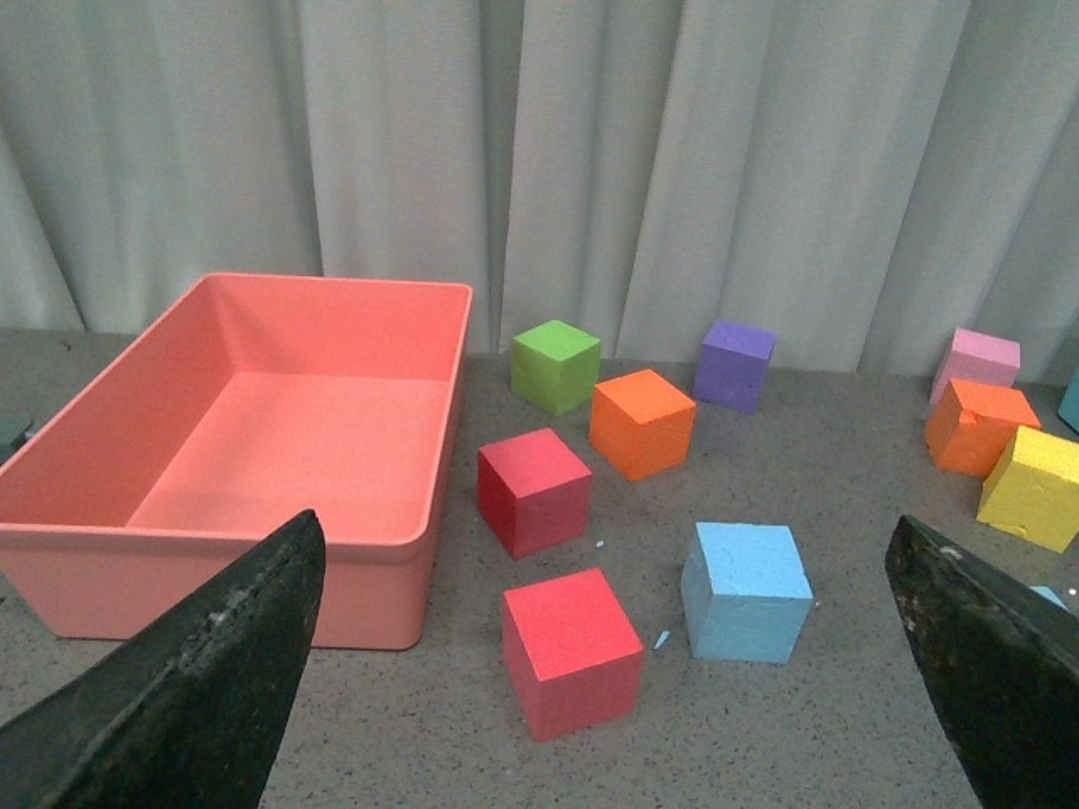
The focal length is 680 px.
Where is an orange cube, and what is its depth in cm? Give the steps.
Location: (975, 420)
Edge pixels: (972, 474), (991, 385)
Apparent span = sqrt((991 - 972)**2 + (474 - 385)**2) = 91 px
Actual span ~ 8.3 cm
Distance = focal length * actual span / apparent span = 680 * 8.3 / 91 = 62.0 cm
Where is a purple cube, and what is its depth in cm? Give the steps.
Location: (735, 353)
Edge pixels: (721, 403), (743, 326)
Apparent span = sqrt((743 - 721)**2 + (403 - 326)**2) = 80 px
Actual span ~ 8.0 cm
Distance = focal length * actual span / apparent span = 680 * 8.0 / 80 = 68.0 cm
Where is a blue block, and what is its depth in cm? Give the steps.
Location: (747, 597)
Edge pixels: (743, 659), (751, 525)
Apparent span = sqrt((751 - 743)**2 + (659 - 525)**2) = 134 px
Actual span ~ 8.3 cm
Distance = focal length * actual span / apparent span = 680 * 8.3 / 134 = 42.1 cm
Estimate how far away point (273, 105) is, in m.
0.618
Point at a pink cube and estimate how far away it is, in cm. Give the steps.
Location: (533, 489)
Edge pixels: (515, 436), (554, 544)
Apparent span = sqrt((554 - 515)**2 + (544 - 436)**2) = 115 px
Actual span ~ 8.3 cm
Distance = focal length * actual span / apparent span = 680 * 8.3 / 115 = 49.1 cm
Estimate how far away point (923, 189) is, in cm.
65.8
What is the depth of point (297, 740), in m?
0.364
